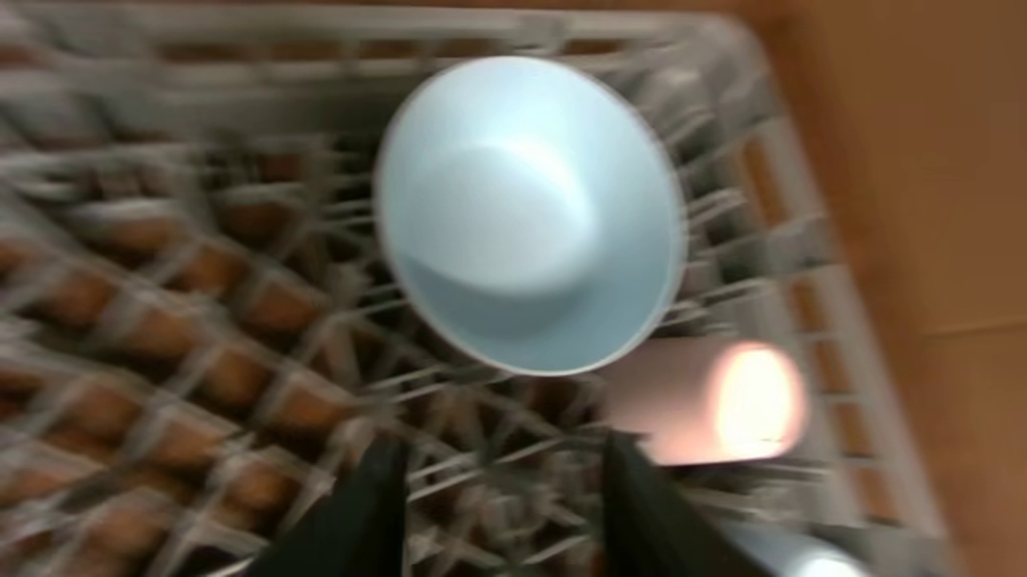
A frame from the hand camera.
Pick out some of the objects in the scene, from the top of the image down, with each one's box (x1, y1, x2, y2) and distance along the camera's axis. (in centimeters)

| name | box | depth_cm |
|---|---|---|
| white plastic dish rack | [0, 3, 953, 575] | 24.9 |
| pink cup | [597, 337, 809, 465] | 24.5 |

